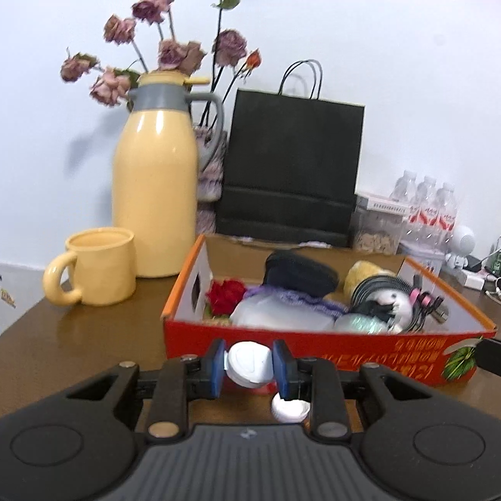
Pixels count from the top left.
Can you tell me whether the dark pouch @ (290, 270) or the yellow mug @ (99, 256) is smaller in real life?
The dark pouch.

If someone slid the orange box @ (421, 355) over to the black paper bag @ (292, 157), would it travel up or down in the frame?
Up.

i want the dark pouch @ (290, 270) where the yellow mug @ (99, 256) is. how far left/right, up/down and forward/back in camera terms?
Left: 21.1 centimeters; up: 1.8 centimeters; forward: 4.5 centimeters.

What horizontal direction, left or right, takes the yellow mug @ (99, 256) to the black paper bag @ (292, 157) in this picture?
Right.

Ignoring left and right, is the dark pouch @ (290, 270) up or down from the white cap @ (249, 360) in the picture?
Up.

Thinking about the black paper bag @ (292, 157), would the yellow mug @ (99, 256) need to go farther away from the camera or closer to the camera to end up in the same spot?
Farther.

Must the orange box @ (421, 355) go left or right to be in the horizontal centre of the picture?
Left.

